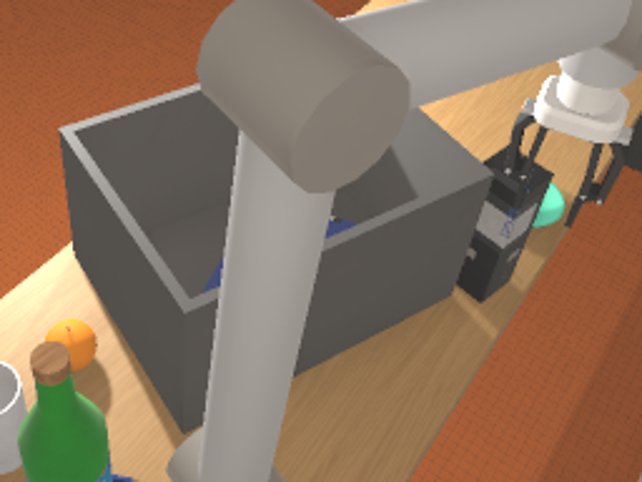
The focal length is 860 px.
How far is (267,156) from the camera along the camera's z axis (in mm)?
496

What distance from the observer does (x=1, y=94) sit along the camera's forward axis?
2.700 meters

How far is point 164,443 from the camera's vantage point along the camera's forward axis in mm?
958

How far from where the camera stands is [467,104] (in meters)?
1.433

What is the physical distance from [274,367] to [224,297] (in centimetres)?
7.1

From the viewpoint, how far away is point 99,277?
1.042 metres

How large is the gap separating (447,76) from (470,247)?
0.600 metres

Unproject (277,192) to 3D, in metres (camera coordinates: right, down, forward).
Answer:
(-0.026, -0.030, 0.512)

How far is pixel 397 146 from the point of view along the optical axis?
3.618ft

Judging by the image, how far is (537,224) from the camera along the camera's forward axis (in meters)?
1.244

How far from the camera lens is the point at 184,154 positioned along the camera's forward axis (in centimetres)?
109.3

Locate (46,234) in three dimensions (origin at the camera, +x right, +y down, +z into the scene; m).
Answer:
(-0.758, -0.018, 2.329)
